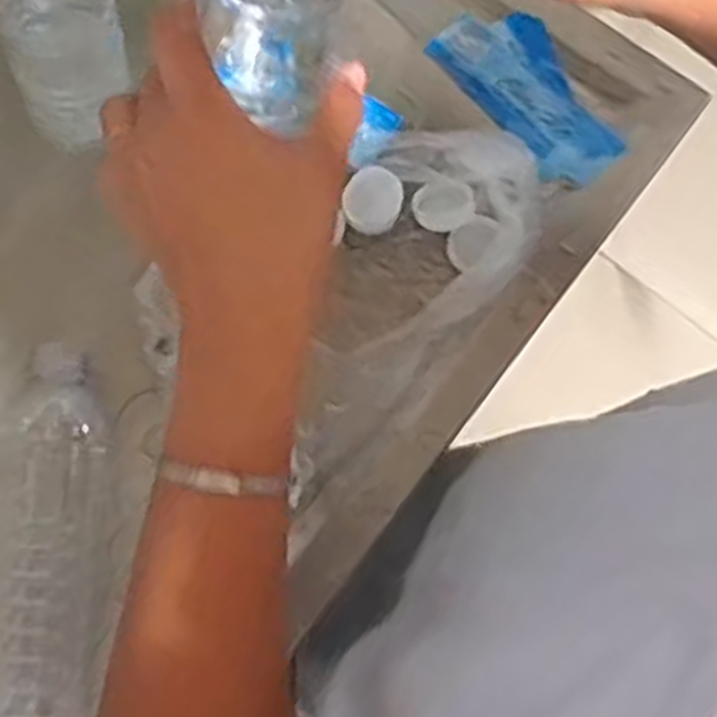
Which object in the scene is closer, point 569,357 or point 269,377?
point 269,377

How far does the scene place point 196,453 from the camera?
0.350m

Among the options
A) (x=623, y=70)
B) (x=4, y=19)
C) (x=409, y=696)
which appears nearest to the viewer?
(x=409, y=696)

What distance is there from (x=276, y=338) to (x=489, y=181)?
22.4 cm

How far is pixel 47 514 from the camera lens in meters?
0.455

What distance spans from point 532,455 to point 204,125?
20.0 centimetres

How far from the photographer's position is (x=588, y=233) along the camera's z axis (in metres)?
0.552

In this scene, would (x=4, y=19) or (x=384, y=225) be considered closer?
(x=4, y=19)

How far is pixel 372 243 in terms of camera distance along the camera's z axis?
1.777 ft

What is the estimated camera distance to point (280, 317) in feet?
1.175

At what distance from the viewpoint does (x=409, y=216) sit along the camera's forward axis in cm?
54.4

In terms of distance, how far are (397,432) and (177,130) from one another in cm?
22.1

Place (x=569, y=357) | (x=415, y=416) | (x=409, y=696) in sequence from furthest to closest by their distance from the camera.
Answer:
(x=569, y=357) → (x=415, y=416) → (x=409, y=696)

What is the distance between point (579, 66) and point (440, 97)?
0.272ft

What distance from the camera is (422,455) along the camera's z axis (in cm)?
52.0

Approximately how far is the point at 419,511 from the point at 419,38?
0.284 m

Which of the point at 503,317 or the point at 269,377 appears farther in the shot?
the point at 503,317

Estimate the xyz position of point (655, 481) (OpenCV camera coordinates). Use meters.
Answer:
(0.091, 0.037, 0.324)

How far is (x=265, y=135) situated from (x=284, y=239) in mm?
41

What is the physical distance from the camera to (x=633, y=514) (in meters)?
0.313

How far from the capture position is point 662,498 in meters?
0.309

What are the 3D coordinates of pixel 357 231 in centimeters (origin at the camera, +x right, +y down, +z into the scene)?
(-0.1, -6.9, 54.0)

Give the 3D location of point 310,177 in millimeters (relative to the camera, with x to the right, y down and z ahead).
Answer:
(-18, -68, 375)
